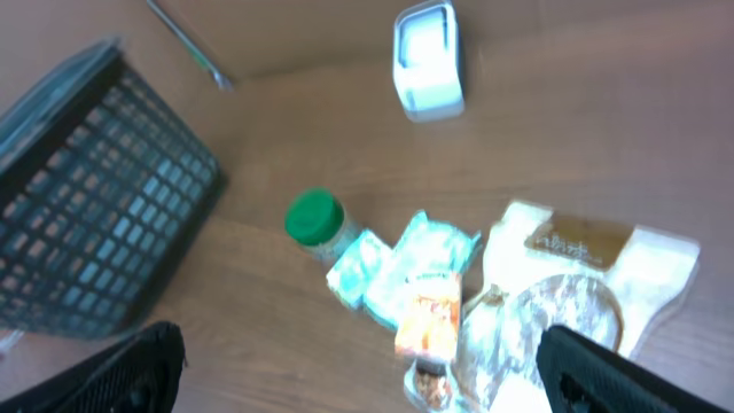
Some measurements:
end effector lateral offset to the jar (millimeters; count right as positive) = -46
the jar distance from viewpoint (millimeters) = 398
